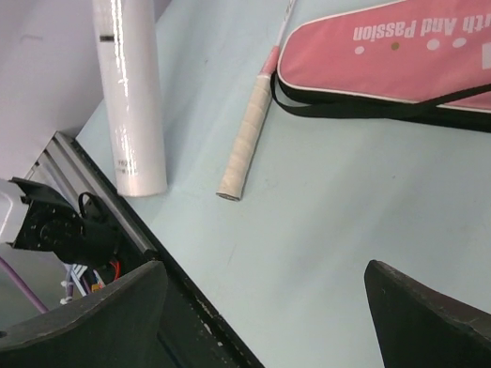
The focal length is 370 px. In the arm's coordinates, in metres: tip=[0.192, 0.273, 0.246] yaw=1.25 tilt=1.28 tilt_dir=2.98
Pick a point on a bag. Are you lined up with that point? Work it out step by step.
Bag: pixel (473, 65)
Going straight down, the gripper lands at: (385, 320)
Offset right in the picture ≈ 0.113 m
Offset up in the picture ≈ 0.226 m
Picture right, in the arm's axes = (cos(yaw), sin(yaw)) = (cos(1.25), sin(1.25)) = (0.315, 0.949)
Picture up, in the arm's axes = (-sin(yaw), cos(yaw)) = (-0.949, 0.315)
Move = offset right × picture right + offset up × picture up = 0.113 × (0.315, 0.949) + 0.226 × (-0.949, 0.315) = (-0.179, 0.178) m
Target = tip + move = (0.192, 0.273) + (-0.179, 0.178) = (0.013, 0.451) m
Length of the move = √((-0.179)² + 0.178²) = 0.252 m
Lined up (within 0.02 m)? 0.252 ≥ 0.02, so no
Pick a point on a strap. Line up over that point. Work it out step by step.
Strap: pixel (356, 107)
Going straight down, the gripper lands at: (385, 320)
Offset right in the picture ≈ 0.000 m
Offset up in the picture ≈ 0.217 m
Picture right, in the arm's axes = (cos(yaw), sin(yaw)) = (cos(1.25), sin(1.25)) = (0.315, 0.949)
Picture up, in the arm's axes = (-sin(yaw), cos(yaw)) = (-0.949, 0.315)
Move = offset right × picture right + offset up × picture up = 0.000 × (0.315, 0.949) + 0.217 × (-0.949, 0.315) = (-0.206, 0.068) m
Target = tip + move = (0.192, 0.273) + (-0.206, 0.068) = (-0.014, 0.341) m
Length of the move = √((-0.206)² + 0.068²) = 0.217 m
Lined up before moving (within 0.02 m)? 0.217 ≥ 0.02, so no
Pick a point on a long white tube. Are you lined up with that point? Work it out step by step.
Long white tube: pixel (125, 23)
Going straight down, the gripper lands at: (385, 320)
Offset right in the picture ≈ -0.207 m
Offset up in the picture ≈ 0.311 m
Picture right, in the arm's axes = (cos(yaw), sin(yaw)) = (cos(1.25), sin(1.25)) = (0.315, 0.949)
Picture up, in the arm's axes = (-sin(yaw), cos(yaw)) = (-0.949, 0.315)
Move = offset right × picture right + offset up × picture up = -0.207 × (0.315, 0.949) + 0.311 × (-0.949, 0.315) = (-0.360, -0.098) m
Target = tip + move = (0.192, 0.273) + (-0.360, -0.098) = (-0.168, 0.175) m
Length of the move = √((-0.360)² + (-0.098)²) = 0.373 m
Lined up (within 0.02 m)? 0.373 ≥ 0.02, so no
